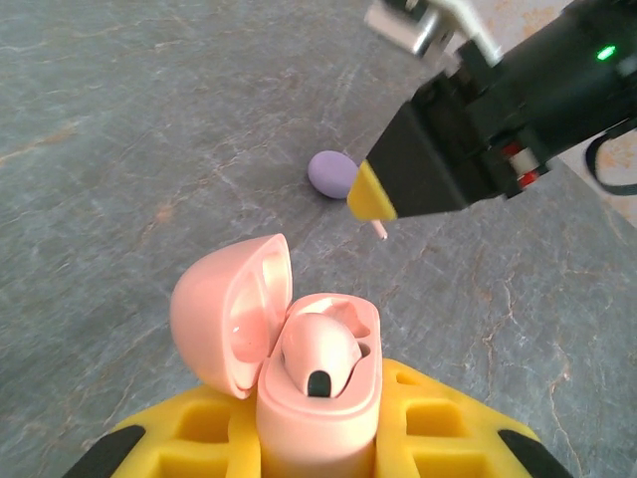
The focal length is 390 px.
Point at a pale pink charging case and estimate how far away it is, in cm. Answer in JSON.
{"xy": [253, 308], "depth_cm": 7.7}
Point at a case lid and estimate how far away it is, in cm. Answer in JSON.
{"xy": [231, 301], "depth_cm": 6.6}
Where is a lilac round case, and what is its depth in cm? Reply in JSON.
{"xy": [332, 171], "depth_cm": 34.9}
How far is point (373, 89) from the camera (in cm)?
49.5
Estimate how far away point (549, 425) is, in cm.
30.1
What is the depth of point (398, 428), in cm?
6.1
